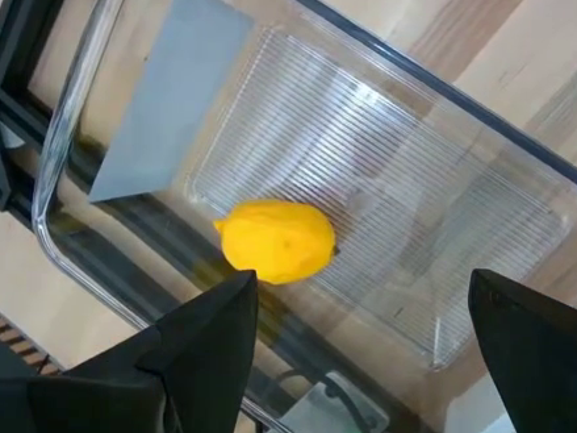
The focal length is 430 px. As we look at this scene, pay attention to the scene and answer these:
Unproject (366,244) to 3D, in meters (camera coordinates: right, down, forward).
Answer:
(0.048, 0.017, 0.259)

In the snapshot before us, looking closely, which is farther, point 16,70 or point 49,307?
point 49,307

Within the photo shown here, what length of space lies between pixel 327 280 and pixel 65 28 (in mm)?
236

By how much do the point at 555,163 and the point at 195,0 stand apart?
0.157 m

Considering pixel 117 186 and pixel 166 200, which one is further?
pixel 166 200

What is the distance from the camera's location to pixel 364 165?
247 millimetres

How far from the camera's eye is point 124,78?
0.930ft

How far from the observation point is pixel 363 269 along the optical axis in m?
0.263

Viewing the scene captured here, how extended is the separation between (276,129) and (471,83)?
11.3cm

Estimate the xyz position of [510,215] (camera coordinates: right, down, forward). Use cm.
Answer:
(12.4, -0.1, 22.8)

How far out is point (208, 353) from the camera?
0.245 ft

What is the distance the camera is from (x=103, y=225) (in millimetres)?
313

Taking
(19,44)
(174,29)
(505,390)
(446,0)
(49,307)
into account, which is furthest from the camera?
(49,307)

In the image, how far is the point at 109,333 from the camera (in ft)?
1.111

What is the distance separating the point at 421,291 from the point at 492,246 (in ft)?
0.163

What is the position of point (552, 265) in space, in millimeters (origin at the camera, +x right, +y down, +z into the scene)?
(149, 27, 227)

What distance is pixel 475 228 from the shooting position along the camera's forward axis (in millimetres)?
235

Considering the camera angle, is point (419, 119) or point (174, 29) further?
point (419, 119)

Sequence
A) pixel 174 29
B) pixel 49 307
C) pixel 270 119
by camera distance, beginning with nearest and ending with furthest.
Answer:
1. pixel 174 29
2. pixel 270 119
3. pixel 49 307

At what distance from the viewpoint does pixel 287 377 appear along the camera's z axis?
0.280 meters

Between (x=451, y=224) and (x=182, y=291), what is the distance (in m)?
0.186

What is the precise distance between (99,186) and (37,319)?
0.682 ft

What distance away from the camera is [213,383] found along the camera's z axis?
7.7 cm
